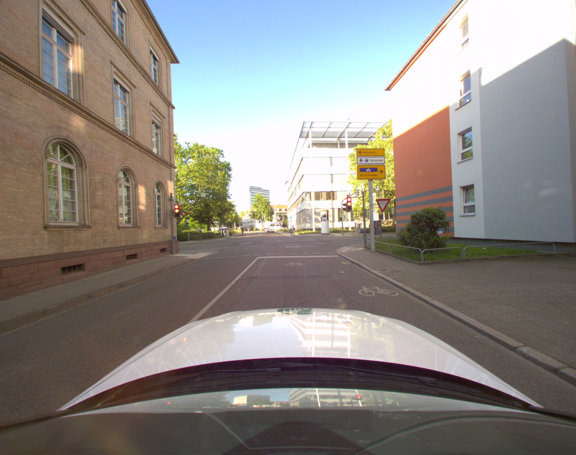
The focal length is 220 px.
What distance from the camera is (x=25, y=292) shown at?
5.63 m

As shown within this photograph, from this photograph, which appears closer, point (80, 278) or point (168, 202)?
point (80, 278)

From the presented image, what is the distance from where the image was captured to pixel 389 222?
4385cm

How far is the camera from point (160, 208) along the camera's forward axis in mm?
13637

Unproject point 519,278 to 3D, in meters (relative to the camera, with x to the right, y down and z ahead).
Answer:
(5.42, 1.22, 5.14)

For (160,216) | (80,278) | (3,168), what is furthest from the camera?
(160,216)

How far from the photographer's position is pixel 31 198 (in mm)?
5987

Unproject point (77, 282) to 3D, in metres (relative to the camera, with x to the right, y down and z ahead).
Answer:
(-6.71, 1.74, 6.75)

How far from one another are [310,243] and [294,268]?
10736 mm

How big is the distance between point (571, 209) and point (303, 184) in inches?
1624

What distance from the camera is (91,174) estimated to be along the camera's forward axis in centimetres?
805

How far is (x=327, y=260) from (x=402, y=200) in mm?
9982

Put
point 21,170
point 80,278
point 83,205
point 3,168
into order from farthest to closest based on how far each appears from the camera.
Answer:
point 83,205 → point 80,278 → point 21,170 → point 3,168

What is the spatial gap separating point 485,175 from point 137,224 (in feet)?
55.2

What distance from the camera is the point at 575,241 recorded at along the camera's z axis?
7319mm

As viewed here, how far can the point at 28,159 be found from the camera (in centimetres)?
595

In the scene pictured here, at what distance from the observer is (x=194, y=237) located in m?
34.0

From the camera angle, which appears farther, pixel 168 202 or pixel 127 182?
pixel 168 202

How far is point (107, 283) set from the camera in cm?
659

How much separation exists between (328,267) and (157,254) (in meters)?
9.95

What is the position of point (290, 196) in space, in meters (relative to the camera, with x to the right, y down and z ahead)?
(-0.51, -10.89, 78.58)

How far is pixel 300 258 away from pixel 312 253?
1.91 m

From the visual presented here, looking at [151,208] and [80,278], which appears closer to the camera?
[80,278]
